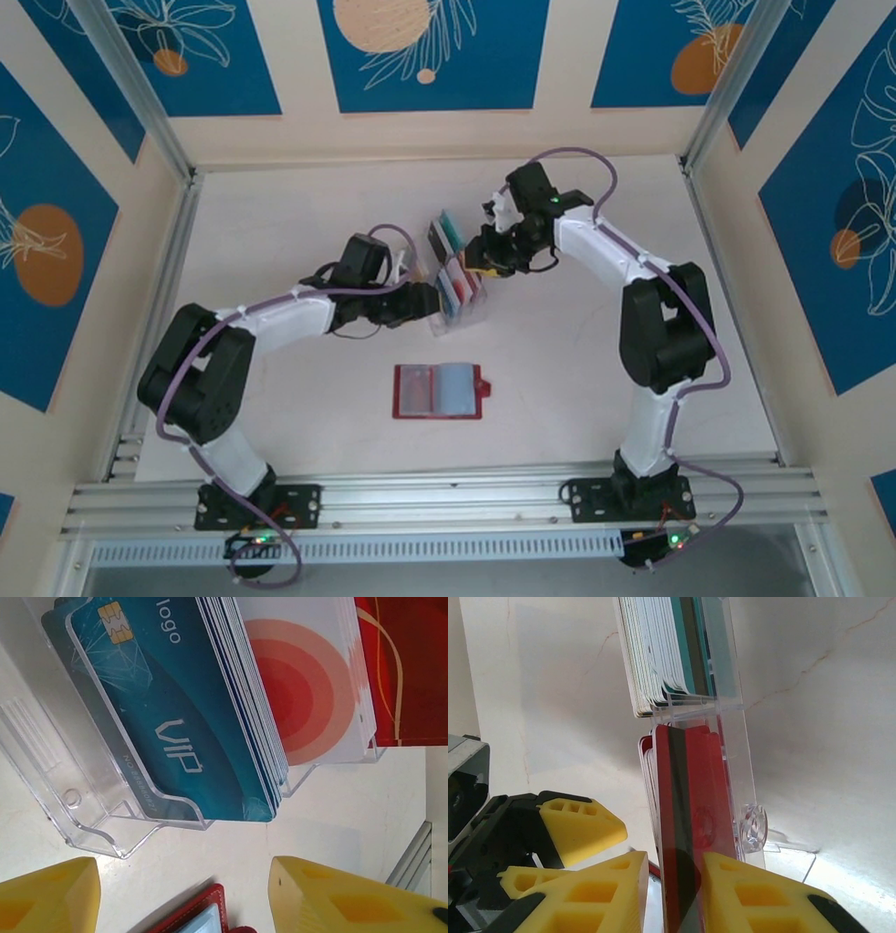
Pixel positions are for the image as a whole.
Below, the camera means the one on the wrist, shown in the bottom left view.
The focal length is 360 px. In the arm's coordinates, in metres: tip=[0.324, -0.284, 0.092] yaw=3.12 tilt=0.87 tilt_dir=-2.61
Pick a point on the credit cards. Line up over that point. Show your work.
Credit cards: pixel (187, 705)
Where the gripper would land: (55, 823)
Error right in the picture ≈ 0.013 m
Error up in the picture ≈ 0.044 m
Picture right, in the arm's axes = (cos(yaw), sin(yaw)) = (cos(3.12), sin(3.12)) = (-1.000, 0.022)
Picture up, in the arm's axes = (-sin(yaw), cos(yaw)) = (-0.022, -1.000)
Move = error right × picture right + error up × picture up = 0.013 × (-1.000, 0.022) + 0.044 × (-0.022, -1.000) = (-0.014, -0.044) m
Target = tip + move = (0.324, -0.284) + (-0.014, -0.044) = (0.310, -0.328) m
Length of the move = √((-0.014)² + (-0.044)²) = 0.046 m
Lined up before moving (within 0.02 m)? 0.046 ≥ 0.02, so no
